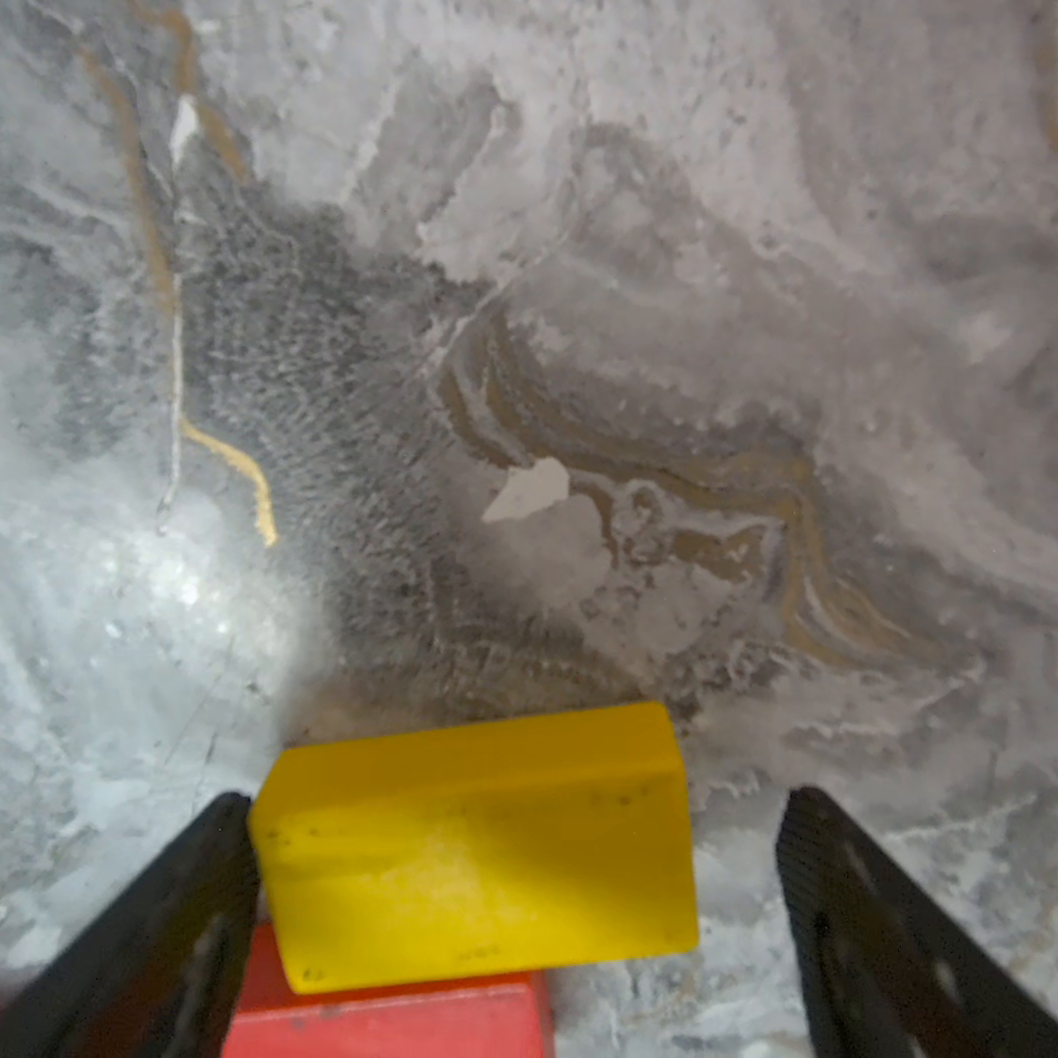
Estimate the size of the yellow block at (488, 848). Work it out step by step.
Physical span ≈ 5.5 cm
Edges: (262, 877), (689, 824)
Span in pixels = √((689 - 262)² + (877 - 824)²) = 430 px
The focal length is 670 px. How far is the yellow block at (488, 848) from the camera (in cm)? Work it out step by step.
Distance from the camera = focal length · physical span / span in pixels = 670 · 5.5 / 430 = 8.6 cm
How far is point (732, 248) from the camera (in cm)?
8.5
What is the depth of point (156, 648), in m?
0.099
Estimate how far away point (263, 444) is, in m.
0.092
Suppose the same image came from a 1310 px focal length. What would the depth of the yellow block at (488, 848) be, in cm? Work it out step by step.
Distance from the camera = focal length · physical span / span in pixels = 1310 · 5.5 / 430 = 16.8 cm
